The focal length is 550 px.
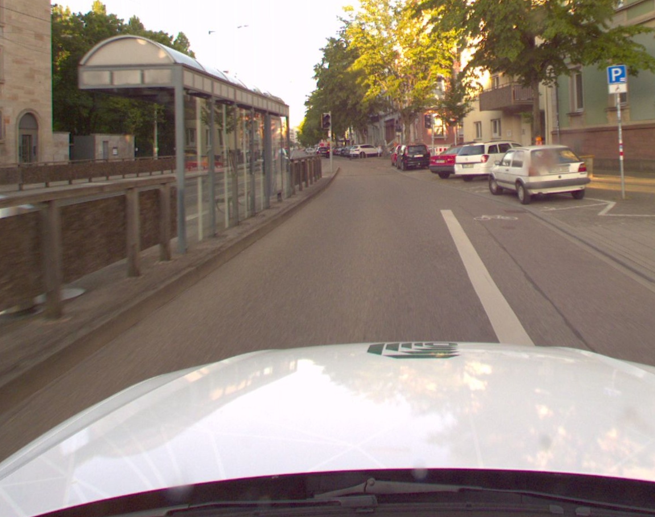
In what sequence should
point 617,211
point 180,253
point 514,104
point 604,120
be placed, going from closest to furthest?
point 180,253 < point 617,211 < point 604,120 < point 514,104

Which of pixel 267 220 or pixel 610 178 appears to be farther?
pixel 610 178

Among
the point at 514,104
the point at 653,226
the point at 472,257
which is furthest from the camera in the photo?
the point at 514,104

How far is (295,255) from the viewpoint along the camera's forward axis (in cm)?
818

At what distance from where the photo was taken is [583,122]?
75.6ft

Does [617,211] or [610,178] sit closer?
[617,211]

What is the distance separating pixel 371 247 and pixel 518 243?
2213 millimetres

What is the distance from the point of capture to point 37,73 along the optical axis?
42.8m

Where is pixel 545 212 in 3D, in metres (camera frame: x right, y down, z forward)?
(4.69, -0.90, 11.41)

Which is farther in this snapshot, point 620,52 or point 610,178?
point 610,178

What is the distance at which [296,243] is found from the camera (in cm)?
918

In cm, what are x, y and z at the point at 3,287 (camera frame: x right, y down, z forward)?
(-235, 16, 463)

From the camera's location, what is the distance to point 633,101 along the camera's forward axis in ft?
62.9

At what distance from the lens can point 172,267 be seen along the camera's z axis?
281 inches

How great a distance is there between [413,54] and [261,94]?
1185 inches

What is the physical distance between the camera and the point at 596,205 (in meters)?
12.0

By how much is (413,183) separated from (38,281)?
57.8 feet

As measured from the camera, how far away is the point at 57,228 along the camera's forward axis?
510cm

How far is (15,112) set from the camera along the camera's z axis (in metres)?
41.3

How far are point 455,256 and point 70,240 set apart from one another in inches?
181

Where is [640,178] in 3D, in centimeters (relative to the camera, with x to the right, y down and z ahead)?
(1024, -242, 1673)

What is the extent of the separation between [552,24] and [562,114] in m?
11.4

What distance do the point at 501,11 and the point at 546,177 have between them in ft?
19.4
